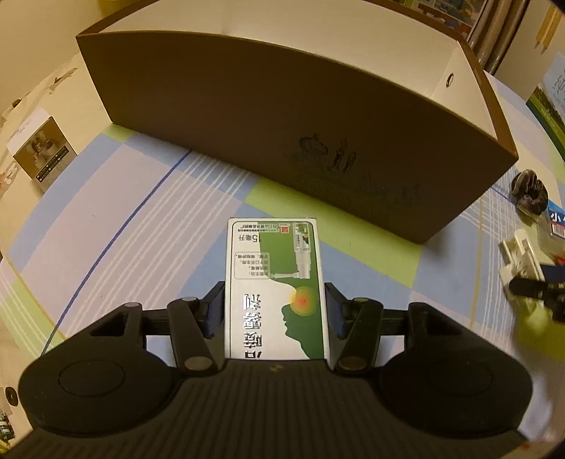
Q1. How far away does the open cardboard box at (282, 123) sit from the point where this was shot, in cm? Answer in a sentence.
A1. The open cardboard box at (282, 123) sits about 15.6 cm away.

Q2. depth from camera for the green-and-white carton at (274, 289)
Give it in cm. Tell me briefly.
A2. Maybe 13.6 cm.

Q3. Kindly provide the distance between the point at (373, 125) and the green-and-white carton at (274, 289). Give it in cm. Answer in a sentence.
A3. My estimate is 10.2 cm.

